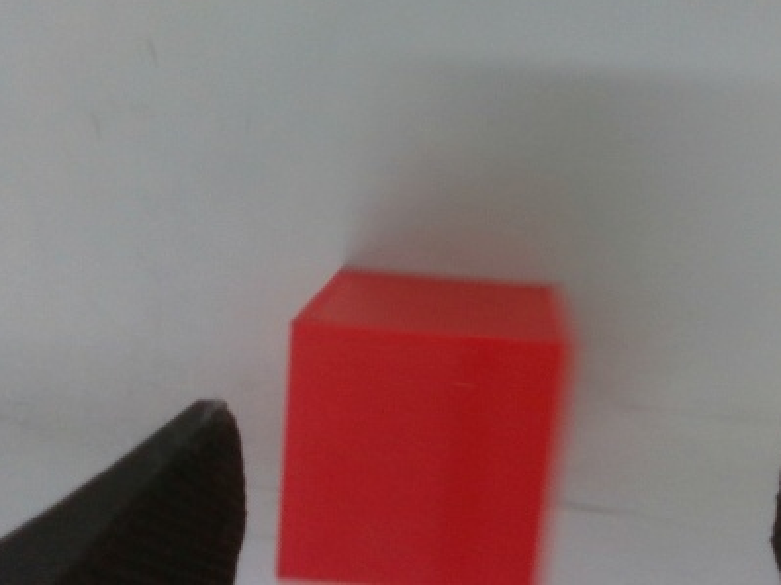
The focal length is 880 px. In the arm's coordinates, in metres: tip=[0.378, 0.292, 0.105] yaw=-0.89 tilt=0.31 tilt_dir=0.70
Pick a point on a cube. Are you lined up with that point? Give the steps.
Cube: at (421, 449)
Going straight down, the gripper lands at: (496, 410)
Offset right in the image ~ -0.013 m
Offset up in the image ~ -0.006 m
Image right, in the arm's axes = (cos(yaw), sin(yaw)) = (cos(-0.89), sin(-0.89)) = (0.629, -0.777)
Image up, in the arm's axes = (-sin(yaw), cos(yaw)) = (0.777, 0.629)
Move = offset right * image right + offset up * image up = -0.013 * (0.629, -0.777) + (-0.006) * (0.777, 0.629) = (-0.013, 0.006) m
Goal = tip + move = (0.378, 0.292) + (-0.013, 0.006) = (0.365, 0.298) m
Distance to move = sqrt((-0.013)**2 + 0.006**2) = 0.014 m
Lined up (within 0.02 m)? 0.014 < 0.02, so yes
